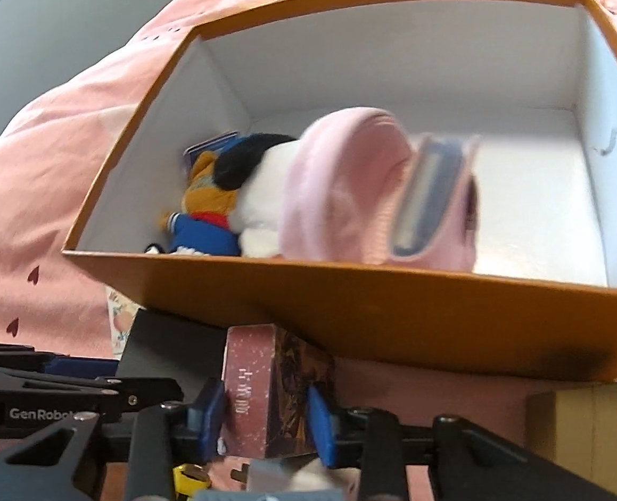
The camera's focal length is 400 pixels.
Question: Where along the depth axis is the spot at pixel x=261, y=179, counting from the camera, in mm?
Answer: I'd estimate 207 mm.

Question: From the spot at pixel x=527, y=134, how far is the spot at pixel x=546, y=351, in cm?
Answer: It's about 19 cm.

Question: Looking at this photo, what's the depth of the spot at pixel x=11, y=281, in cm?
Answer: The spot at pixel x=11, y=281 sits about 25 cm away.

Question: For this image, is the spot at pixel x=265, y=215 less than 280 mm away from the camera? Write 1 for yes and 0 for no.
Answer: 1

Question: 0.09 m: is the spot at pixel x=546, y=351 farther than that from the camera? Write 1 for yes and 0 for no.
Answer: 1

